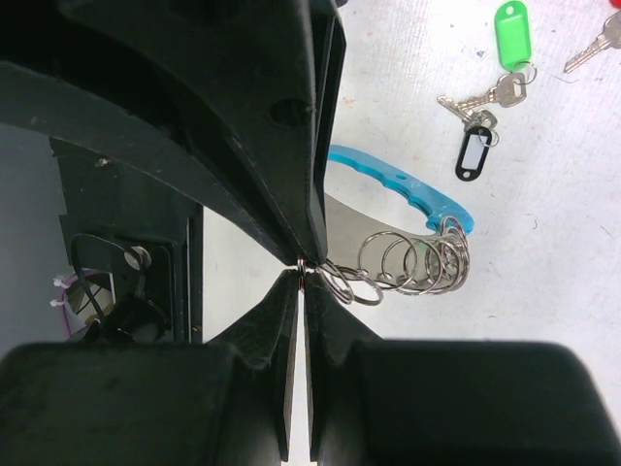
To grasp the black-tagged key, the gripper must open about 2.4 cm.
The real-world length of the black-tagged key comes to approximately 4.8 cm.
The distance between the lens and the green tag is 28.4 cm.
